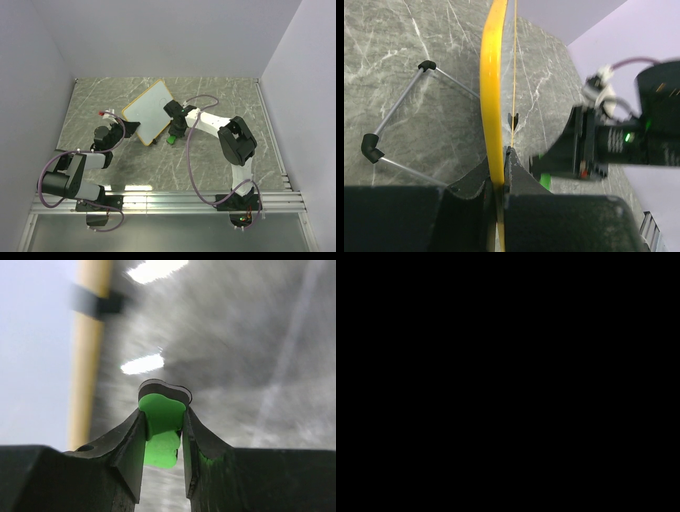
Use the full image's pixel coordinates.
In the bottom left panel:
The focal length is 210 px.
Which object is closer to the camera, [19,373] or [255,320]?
[255,320]

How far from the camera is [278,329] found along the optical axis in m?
0.128

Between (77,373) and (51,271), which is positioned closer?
(51,271)

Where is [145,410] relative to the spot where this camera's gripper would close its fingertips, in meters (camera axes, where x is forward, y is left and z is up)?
(-0.018, 0.012, 0.003)

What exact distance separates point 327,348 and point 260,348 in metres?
0.040

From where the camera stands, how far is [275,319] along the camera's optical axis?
125 mm

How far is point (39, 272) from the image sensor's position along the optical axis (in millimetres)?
139

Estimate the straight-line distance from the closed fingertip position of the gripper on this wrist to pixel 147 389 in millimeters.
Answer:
24

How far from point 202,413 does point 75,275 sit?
137 millimetres

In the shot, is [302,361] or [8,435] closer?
[302,361]

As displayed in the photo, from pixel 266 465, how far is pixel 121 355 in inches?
5.68

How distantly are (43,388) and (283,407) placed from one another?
0.215m

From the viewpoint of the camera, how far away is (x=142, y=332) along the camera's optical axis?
0.148 metres

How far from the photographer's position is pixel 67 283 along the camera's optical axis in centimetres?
14.0

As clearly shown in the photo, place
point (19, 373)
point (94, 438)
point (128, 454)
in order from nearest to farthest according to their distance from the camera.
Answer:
1. point (128, 454)
2. point (19, 373)
3. point (94, 438)

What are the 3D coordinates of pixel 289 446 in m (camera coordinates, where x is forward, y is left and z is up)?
(0.174, -0.100, -0.052)

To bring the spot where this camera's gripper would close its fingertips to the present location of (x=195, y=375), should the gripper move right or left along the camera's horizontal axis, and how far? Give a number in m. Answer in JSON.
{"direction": "right", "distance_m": 0.023}

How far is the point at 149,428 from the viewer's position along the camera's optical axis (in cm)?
13.5

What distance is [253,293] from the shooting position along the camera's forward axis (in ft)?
0.395

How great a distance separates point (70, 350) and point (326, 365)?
18.8 centimetres

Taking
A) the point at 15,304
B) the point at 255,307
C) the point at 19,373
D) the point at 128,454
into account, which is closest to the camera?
the point at 128,454

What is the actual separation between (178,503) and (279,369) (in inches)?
8.23

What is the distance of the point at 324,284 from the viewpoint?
0.111 metres

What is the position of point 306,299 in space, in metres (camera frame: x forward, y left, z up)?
(0.117, -0.077, 0.049)

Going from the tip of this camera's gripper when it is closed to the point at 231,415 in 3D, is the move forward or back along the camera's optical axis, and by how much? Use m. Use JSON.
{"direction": "forward", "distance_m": 0.021}

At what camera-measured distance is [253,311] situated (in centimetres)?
12.6

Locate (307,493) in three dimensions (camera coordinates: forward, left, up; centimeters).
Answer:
(2.9, -1.9, -1.5)
